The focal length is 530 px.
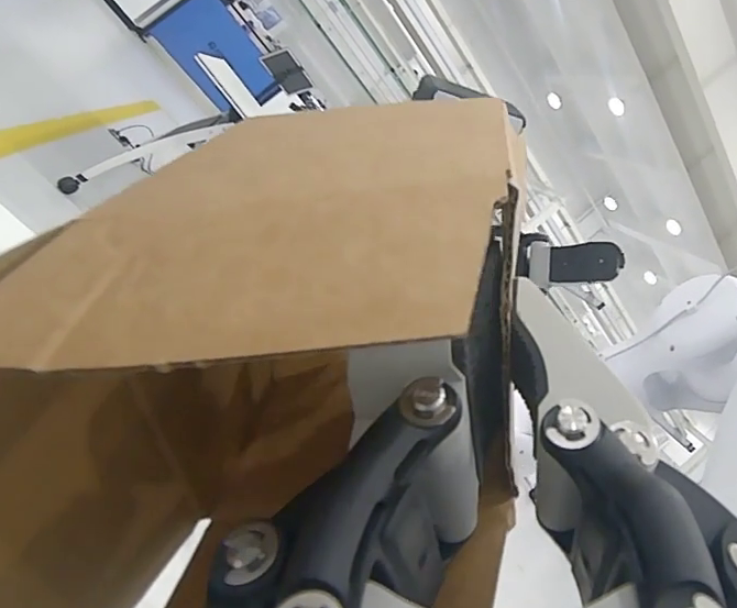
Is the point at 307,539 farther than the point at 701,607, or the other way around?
the point at 307,539

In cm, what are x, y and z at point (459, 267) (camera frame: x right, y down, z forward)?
(1.4, -0.6, 8.4)

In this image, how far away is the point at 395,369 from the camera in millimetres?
100

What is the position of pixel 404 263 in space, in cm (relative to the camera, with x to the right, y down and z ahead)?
(0.6, -0.7, 8.8)

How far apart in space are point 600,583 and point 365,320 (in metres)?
0.055

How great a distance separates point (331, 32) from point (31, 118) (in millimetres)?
4199

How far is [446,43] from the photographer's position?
609.6 cm

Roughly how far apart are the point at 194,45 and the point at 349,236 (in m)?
5.890

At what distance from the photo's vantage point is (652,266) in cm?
588.9

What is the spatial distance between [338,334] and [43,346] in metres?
0.043

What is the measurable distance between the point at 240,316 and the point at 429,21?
6781 mm

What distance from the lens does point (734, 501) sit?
0.314m

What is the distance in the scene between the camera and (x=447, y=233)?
0.094m

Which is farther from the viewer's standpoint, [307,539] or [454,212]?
[454,212]

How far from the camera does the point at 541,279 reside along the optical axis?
0.874 feet

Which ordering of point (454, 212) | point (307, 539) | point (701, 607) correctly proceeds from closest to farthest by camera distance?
point (701, 607) → point (307, 539) → point (454, 212)

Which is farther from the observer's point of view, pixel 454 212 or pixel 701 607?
pixel 454 212

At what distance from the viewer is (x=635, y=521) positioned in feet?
0.219

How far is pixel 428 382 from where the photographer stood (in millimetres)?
94

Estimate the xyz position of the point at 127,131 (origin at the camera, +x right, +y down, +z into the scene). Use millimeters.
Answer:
(-1416, -1029, 3464)

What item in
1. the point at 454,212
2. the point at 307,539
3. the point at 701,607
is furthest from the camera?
the point at 454,212

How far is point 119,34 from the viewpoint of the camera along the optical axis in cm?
488.7

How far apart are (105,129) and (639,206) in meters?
5.276
